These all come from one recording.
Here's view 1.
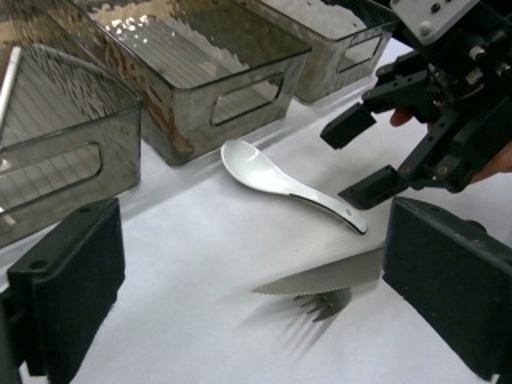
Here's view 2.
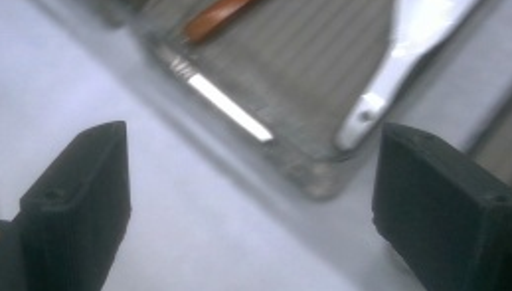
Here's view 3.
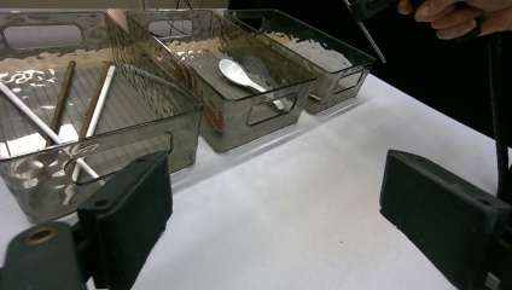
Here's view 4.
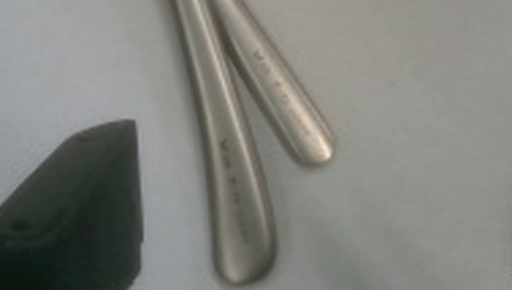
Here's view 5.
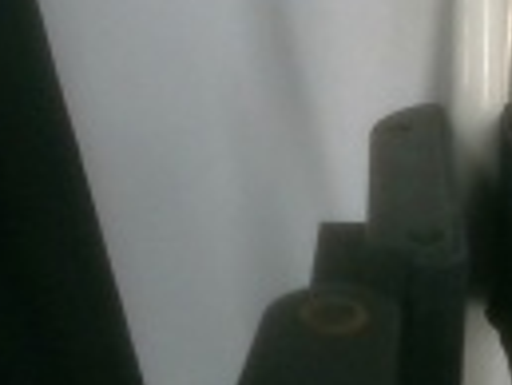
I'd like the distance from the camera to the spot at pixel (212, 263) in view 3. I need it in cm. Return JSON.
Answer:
{"answer_cm": 21.8}
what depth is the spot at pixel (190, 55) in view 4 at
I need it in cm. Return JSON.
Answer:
{"answer_cm": 17.2}
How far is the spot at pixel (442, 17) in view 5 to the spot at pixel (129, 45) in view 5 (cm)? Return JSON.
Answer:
{"answer_cm": 5.8}
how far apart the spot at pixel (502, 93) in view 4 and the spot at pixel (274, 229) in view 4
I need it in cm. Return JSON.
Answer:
{"answer_cm": 8.1}
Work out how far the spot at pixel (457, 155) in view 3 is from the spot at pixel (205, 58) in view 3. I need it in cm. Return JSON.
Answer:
{"answer_cm": 46.9}
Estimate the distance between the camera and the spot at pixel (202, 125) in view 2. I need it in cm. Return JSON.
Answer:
{"answer_cm": 25.5}
